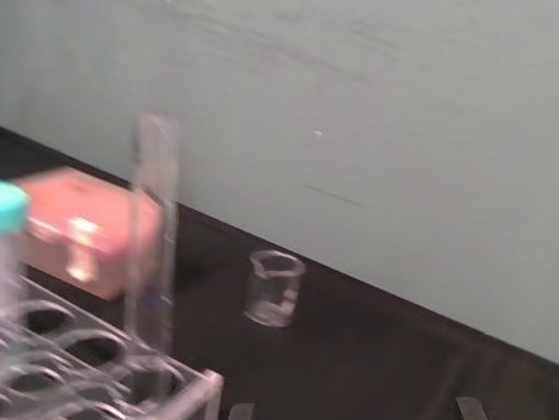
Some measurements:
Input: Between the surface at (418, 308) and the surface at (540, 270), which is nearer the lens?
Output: The surface at (418, 308).
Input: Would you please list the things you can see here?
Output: Test tube, rack, small beaker, pinkish box, teal-capped tube, dark tabletop, pale wall.
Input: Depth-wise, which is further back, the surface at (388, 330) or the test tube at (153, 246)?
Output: The surface at (388, 330).
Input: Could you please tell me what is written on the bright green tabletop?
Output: The tabletop is actually black or very dark, not bright green, and no writing is visible on it.
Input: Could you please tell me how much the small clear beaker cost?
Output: I'm sorry, but the price of the beaker can't be determined from the photo.
